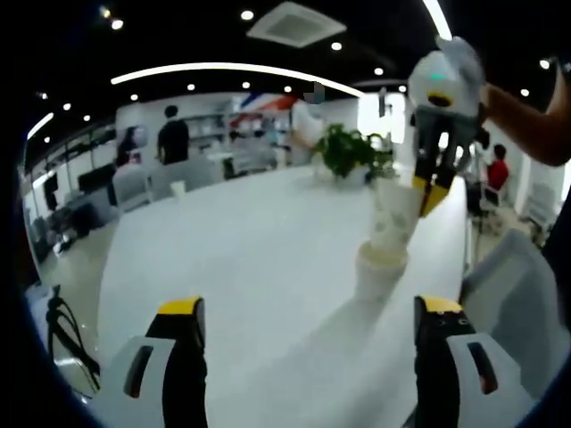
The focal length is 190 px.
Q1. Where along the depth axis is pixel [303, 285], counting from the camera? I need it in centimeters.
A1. 33.3

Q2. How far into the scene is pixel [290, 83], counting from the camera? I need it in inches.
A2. 206.8

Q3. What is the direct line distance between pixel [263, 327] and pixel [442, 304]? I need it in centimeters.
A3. 25.2

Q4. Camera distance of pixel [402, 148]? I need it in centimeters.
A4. 486.1

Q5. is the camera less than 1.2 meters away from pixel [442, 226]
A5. Yes

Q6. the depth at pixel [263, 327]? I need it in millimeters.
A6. 248

